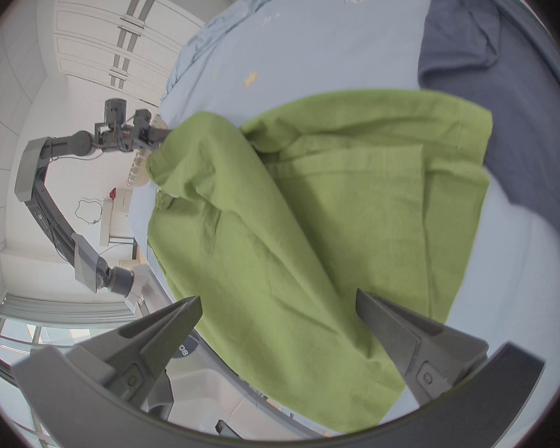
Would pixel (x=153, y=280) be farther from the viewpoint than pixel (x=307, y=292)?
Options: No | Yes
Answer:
Yes
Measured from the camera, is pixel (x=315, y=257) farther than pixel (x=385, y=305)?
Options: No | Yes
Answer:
Yes
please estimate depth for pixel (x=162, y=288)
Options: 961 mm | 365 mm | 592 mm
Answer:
365 mm
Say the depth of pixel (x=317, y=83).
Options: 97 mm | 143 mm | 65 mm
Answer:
143 mm
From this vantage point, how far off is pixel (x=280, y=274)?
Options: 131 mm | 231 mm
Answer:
131 mm
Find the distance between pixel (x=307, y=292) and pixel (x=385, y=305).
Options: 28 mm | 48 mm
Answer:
48 mm
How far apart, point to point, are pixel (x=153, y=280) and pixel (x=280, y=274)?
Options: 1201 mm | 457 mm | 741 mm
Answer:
457 mm
